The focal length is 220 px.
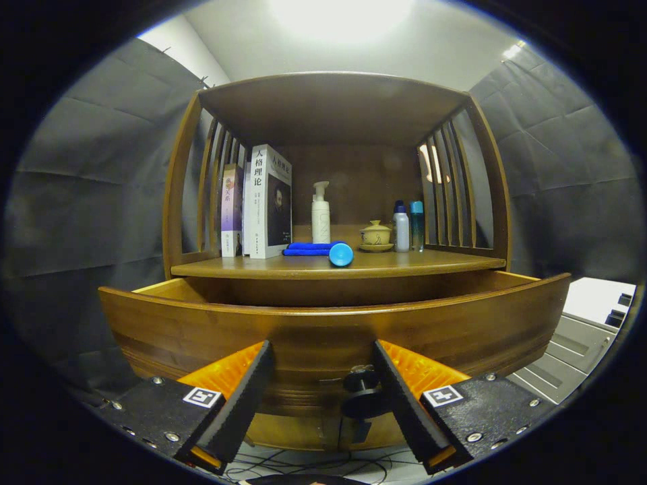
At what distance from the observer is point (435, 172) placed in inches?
20.37

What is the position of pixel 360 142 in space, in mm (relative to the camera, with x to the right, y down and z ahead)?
(114, -359, 618)

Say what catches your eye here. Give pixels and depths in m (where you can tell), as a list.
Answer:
- dark drawer knob (362, 392)
- folded blue cloth (308, 246): 0.483 m
- countertop (424, 263): 0.300 m
- wooden drawer (329, 323): 0.138 m
- blue cylinder (341, 254): 0.286 m
- white pump bottle (321, 215): 0.529 m

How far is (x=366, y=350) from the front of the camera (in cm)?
13.8

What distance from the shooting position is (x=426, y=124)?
455 millimetres

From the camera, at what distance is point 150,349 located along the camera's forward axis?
0.140 m

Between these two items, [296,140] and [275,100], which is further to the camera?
[296,140]

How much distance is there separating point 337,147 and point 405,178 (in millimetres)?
241

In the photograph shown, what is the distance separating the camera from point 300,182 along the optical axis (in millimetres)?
644

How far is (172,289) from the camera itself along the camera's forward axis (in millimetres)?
247

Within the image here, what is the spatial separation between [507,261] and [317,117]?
0.534 meters

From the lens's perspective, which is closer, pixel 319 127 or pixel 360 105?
pixel 360 105

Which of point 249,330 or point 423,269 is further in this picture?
point 423,269

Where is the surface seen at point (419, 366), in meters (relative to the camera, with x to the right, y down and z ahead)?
(0.054, 0.078, 0.096)

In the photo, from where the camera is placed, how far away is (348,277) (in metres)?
0.277

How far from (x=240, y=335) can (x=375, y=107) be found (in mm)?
540

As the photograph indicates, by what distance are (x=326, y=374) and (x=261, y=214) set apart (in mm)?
353

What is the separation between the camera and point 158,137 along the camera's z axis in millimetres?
794
